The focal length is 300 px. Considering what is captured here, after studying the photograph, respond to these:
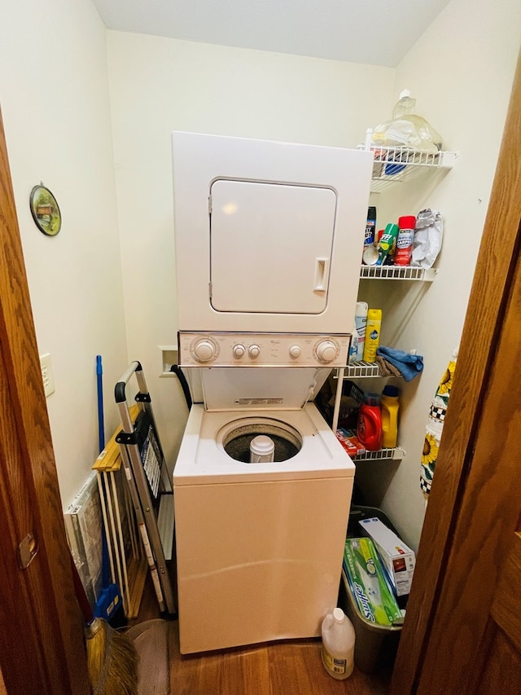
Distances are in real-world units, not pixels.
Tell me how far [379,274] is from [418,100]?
33.6 inches

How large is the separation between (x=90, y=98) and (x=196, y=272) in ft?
3.20

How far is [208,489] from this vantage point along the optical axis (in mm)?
1062

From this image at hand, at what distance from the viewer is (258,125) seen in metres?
1.59

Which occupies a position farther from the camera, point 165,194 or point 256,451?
point 165,194

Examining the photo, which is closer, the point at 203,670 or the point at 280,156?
the point at 280,156

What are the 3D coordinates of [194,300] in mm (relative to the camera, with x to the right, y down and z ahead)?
(-233, -168, 1078)

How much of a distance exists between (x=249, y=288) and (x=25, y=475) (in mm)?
804

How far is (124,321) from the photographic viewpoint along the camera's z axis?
1.76 m

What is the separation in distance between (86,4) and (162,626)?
271 centimetres

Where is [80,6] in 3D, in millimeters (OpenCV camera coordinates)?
(-705, -1339, 1188)

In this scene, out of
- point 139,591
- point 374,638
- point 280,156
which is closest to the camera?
point 280,156

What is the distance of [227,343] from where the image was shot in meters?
1.14

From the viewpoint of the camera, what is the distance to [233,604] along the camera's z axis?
1.24m

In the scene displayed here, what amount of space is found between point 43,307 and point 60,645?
3.10ft

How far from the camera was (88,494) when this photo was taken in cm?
126

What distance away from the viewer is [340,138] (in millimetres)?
1660

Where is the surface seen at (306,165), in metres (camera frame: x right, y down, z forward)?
(0.15, -0.61, 1.02)

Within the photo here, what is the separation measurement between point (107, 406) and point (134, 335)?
18.2 inches

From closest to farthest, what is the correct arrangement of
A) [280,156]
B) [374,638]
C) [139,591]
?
[280,156], [374,638], [139,591]

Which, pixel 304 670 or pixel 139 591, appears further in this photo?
pixel 139 591

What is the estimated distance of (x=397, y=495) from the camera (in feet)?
5.38

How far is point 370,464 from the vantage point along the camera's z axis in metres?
1.94
